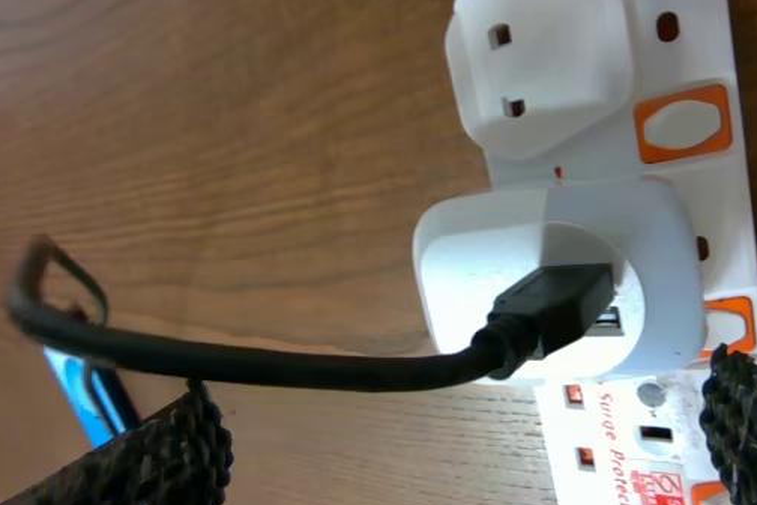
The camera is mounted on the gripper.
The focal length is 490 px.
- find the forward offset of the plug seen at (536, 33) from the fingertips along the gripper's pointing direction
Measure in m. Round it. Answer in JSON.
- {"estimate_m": 0.07}
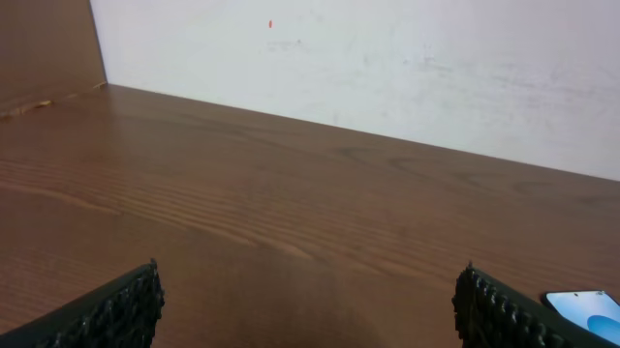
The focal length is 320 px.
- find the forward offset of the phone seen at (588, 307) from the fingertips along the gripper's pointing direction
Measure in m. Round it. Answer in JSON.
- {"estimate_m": 0.14}
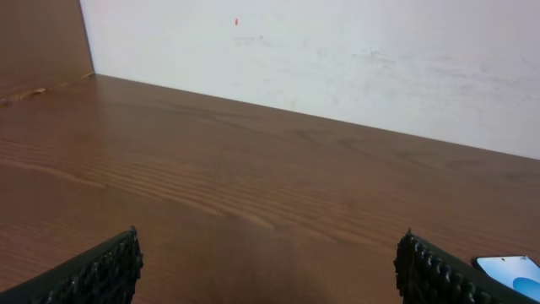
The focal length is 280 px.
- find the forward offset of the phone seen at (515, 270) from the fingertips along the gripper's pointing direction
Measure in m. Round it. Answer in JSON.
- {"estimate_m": 0.14}
